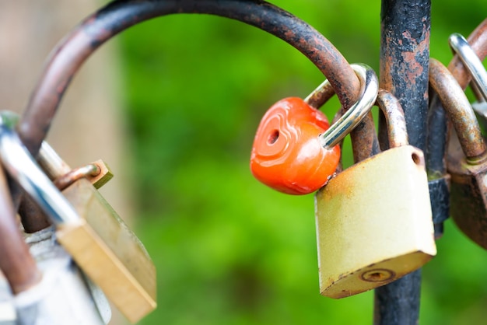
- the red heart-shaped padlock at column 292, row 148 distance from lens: 32.3 centimetres
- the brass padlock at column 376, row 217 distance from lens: 30.4 centimetres
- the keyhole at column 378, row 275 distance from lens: 30.8 centimetres
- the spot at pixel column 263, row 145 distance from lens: 33.5 centimetres
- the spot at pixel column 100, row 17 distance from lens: 27.9 centimetres
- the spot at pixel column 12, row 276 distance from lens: 27.1 centimetres
